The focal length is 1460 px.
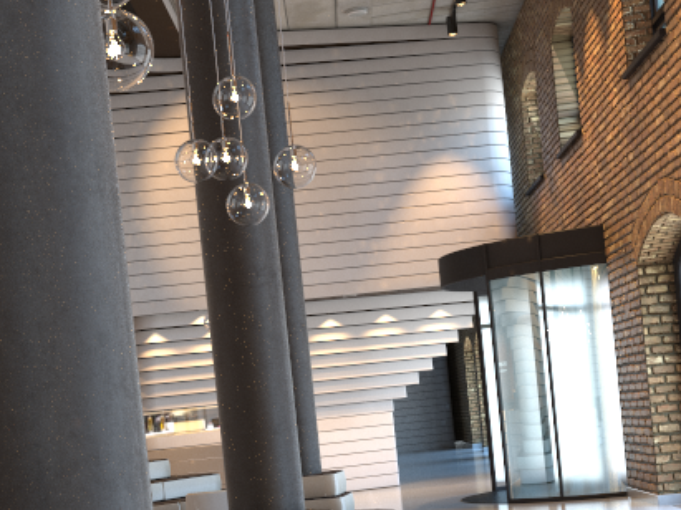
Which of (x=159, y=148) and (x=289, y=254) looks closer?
(x=289, y=254)

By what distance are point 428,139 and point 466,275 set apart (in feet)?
14.2

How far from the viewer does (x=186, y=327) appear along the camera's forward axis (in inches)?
776

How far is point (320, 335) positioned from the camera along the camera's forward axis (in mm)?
20577

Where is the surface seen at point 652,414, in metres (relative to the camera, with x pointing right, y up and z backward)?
(2.84, -1.49, -13.90)

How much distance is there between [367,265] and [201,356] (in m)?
2.53

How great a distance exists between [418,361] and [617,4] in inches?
330

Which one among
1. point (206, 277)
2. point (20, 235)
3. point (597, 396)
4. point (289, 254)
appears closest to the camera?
point (20, 235)

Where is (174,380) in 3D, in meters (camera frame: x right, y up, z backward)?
(-2.23, -1.67, -19.79)

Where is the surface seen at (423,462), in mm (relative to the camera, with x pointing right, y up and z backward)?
(1626, -4033, -28688)

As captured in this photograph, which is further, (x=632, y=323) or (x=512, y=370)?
(x=512, y=370)

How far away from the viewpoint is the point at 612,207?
15111 mm

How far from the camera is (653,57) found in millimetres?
12743

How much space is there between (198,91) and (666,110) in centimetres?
615

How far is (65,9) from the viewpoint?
70.6 inches

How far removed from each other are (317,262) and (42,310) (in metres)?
18.1

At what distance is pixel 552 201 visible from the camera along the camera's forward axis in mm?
18894

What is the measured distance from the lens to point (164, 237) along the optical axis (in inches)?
762

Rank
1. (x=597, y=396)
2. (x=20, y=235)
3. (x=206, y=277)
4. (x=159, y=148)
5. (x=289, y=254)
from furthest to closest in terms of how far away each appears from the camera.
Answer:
(x=159, y=148), (x=597, y=396), (x=289, y=254), (x=206, y=277), (x=20, y=235)

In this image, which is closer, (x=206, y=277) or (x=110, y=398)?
(x=110, y=398)

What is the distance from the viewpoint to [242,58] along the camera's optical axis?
23.6 ft

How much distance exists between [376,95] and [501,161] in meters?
1.91

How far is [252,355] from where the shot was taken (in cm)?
701
